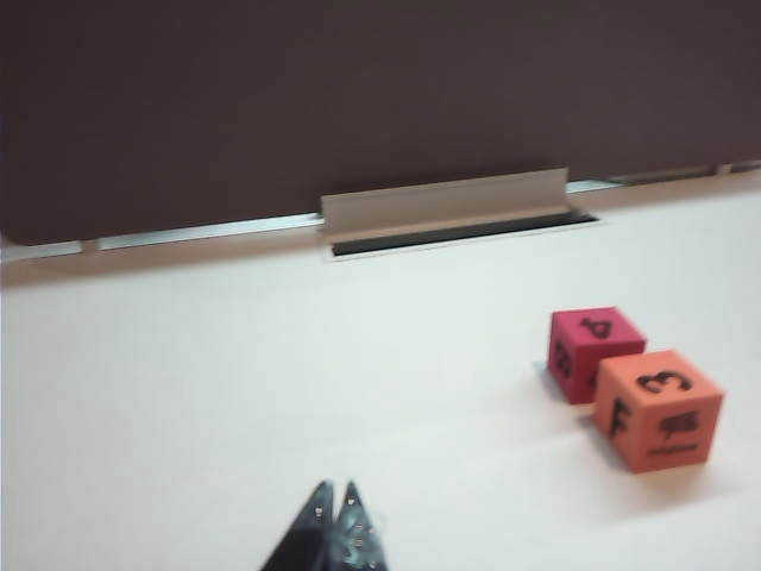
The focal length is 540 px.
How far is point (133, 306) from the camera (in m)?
0.582
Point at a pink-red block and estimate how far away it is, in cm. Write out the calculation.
Position in the image: (593, 350)
Edges: (552, 376), (619, 311)
Size in the image = sqrt((619 - 552)**2 + (376 - 311)**2) = 93 px
Physical size ~ 7.0 cm
Depth = focal length * physical size / size in the image = 540 * 7.0 / 93 = 40.6 cm
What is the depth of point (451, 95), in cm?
74.6
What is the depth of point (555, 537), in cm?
29.0
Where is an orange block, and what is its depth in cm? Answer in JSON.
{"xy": [656, 411], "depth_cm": 31.1}
